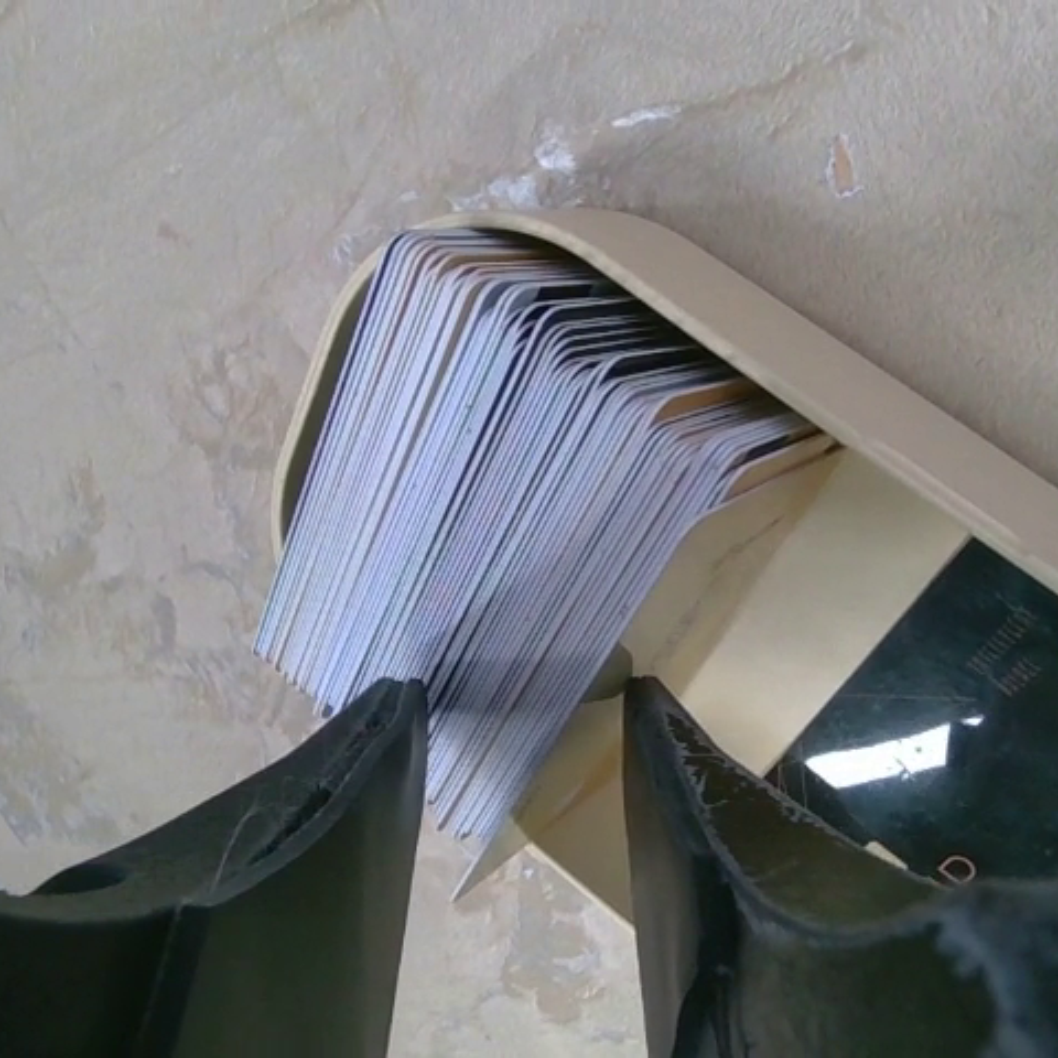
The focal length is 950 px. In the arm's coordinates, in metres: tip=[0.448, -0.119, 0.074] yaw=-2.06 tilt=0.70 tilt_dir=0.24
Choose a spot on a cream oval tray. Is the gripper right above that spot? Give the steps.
Cream oval tray: at (794, 578)
Where the gripper would land: (522, 698)
Offset right in the image ≈ 0.028 m
Offset up in the image ≈ 0.008 m
Image right, in the arm's axes = (cos(yaw), sin(yaw)) = (cos(-2.06), sin(-2.06)) = (-0.470, -0.883)
Image up, in the arm's axes = (-sin(yaw), cos(yaw)) = (0.883, -0.470)
Move = offset right · image right + offset up · image up = 0.028 · (-0.470, -0.883) + 0.008 · (0.883, -0.470) = (-0.006, -0.028) m
Target = tip + move = (0.448, -0.119) + (-0.006, -0.028) = (0.442, -0.147) m
Length of the move = √((-0.006)² + (-0.028)²) = 0.029 m
Lined up (within 0.02 m)? 0.029 ≥ 0.02, so no
